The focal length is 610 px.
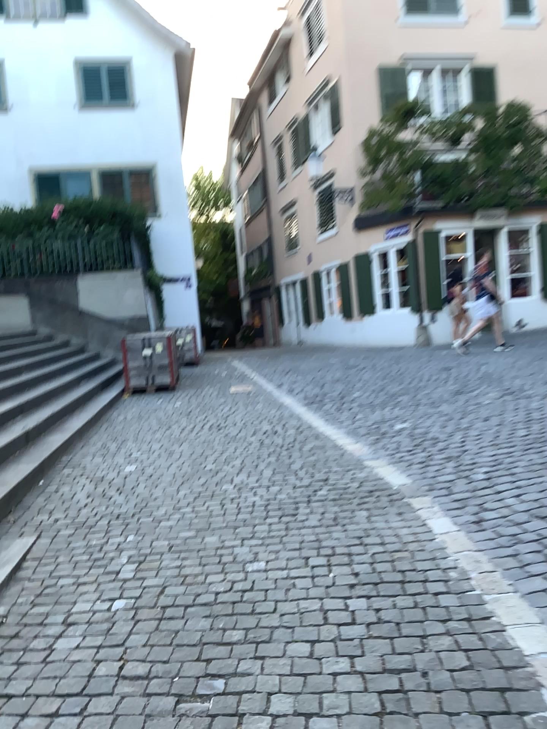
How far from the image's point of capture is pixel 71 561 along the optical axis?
3.20 metres

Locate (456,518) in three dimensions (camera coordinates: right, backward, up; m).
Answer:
(1.03, -3.42, -0.91)

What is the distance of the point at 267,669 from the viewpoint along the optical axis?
2.17 m

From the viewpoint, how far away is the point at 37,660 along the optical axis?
232 centimetres

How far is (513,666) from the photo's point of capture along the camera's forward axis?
207 centimetres

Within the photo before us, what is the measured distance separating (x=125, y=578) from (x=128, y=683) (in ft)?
2.74

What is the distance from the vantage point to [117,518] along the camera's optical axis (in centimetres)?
380

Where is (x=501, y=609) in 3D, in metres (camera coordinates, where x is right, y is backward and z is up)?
(0.92, -2.44, -1.02)

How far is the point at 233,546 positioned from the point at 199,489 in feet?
3.48

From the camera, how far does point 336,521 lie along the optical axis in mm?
3521

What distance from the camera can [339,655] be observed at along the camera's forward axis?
2.22 m

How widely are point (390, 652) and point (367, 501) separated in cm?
162

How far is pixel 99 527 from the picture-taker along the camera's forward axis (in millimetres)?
3666

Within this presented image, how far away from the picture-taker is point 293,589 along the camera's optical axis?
2725mm

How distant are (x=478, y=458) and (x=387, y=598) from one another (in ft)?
6.83

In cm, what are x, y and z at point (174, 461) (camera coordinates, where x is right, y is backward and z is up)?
(-80, -497, -86)
